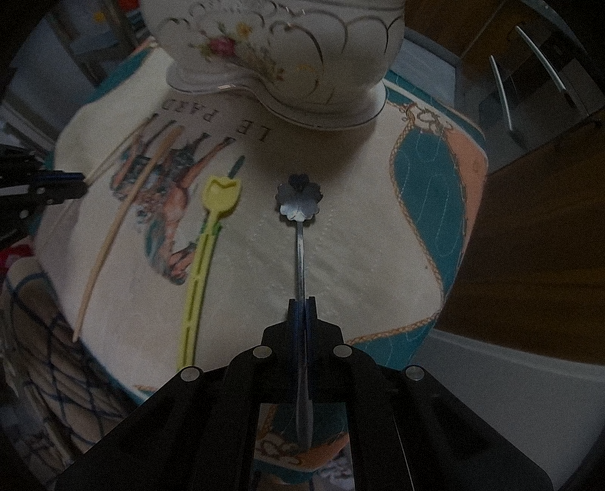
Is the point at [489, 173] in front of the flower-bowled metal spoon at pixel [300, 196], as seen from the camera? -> no
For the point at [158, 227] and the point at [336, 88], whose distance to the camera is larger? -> the point at [158, 227]
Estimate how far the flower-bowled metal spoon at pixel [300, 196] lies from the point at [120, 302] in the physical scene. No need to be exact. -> about 0.15 m
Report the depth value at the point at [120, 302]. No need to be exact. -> about 0.13 m
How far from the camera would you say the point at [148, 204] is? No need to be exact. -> about 0.14 m
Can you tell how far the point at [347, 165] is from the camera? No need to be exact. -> about 0.15 m
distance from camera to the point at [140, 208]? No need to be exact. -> about 0.14 m
